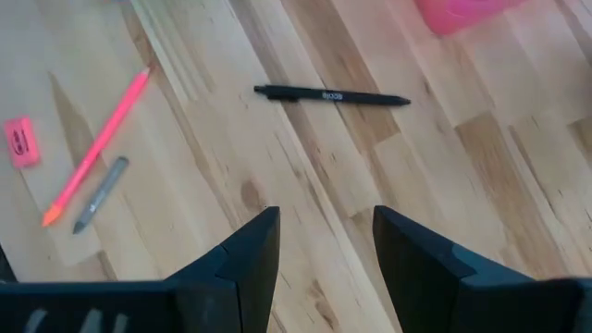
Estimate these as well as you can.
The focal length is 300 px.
Operator: Along the gripper's pointing direction, how far is the fingertip plane from the teal pen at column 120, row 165? I need it in cm. Number only.
Robot: 17.7
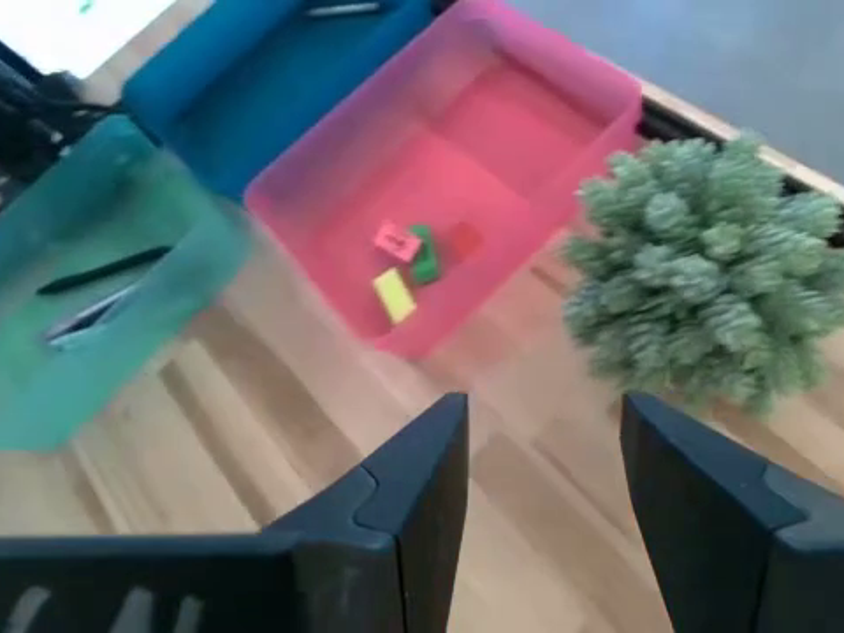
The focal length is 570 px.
Operator: Along the gripper's pointing direction, how far is the fingertip plane from the round spiky green plant? I need it in cm. Number only.
Robot: 14.4
